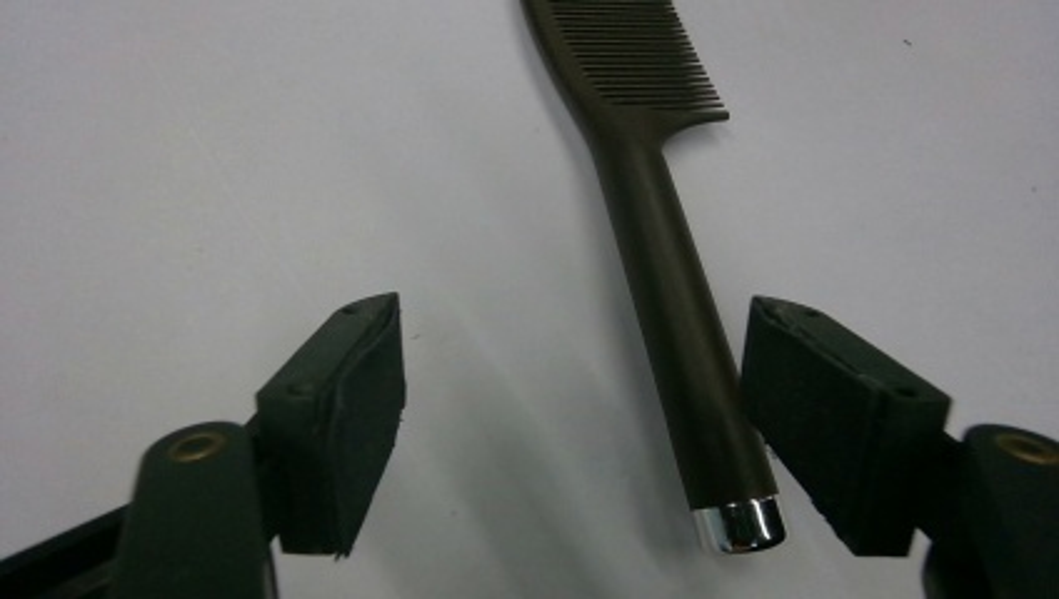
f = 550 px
(1) Flicking between left and right images of a stereo camera here, which would appear to jump less: the dark comb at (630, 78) or the long handle?
Solution: the dark comb
(2) If someone wrongly assumed the long handle and the dark comb were equally far from the camera, would they underestimate or overestimate how big the dark comb is compared with the long handle?
Solution: underestimate
(3) Relative to the long handle, is the camera's pointing error a leftward one?
Solution: yes
(4) Rotate the picture 90 degrees clockwise: which edge, top or bottom, is the long handle now closer to?
Solution: bottom
